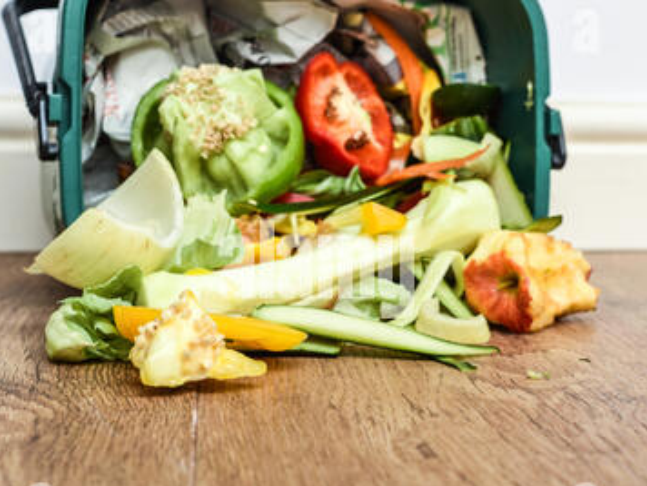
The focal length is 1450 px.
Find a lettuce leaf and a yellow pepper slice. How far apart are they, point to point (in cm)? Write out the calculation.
Lettuce leaf: pixel (93, 321), depth: about 61.8 cm
Yellow pepper slice: pixel (224, 324), depth: about 60.1 cm
Offset across the image: about 5.7 cm
Depth offset = 61.8 - 60.1 = 1.7 cm
Distance = sqrt(offset across the image^2 + depth offset^2) = sqrt(5.7^2 + 1.7^2) = 5.9 cm
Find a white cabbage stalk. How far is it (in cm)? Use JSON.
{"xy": [338, 257], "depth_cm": 67.6}
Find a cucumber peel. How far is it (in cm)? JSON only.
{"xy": [366, 332], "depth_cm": 62.4}
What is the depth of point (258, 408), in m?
0.558
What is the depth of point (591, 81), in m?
0.943
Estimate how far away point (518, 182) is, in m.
0.762
